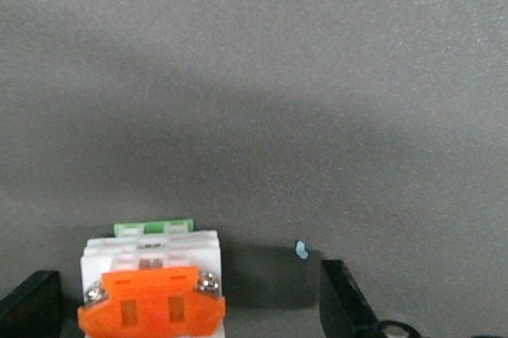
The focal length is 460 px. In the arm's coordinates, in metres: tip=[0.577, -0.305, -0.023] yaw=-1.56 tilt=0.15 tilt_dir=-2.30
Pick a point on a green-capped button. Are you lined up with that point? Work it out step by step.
Green-capped button: at (154, 228)
Where the gripper would land: (189, 292)
Gap right in the image ~ -0.011 m
Gap up in the image ~ 0.032 m
Image right, in the arm's axes = (cos(yaw), sin(yaw)) = (cos(-1.56), sin(-1.56)) = (0.011, -1.000)
Image up, in the arm's axes = (-sin(yaw), cos(yaw)) = (1.000, 0.011)
Move = gap right * image right + gap up * image up = -0.011 * (0.011, -1.000) + 0.032 * (1.000, 0.011) = (0.032, 0.011) m
New position = tip + move = (0.577, -0.305) + (0.032, 0.011) = (0.609, -0.294) m
Distance to move = sqrt(0.032**2 + 0.011**2) = 0.034 m
Lined up (within 0.02 m)? 0.034 >= 0.02, so no
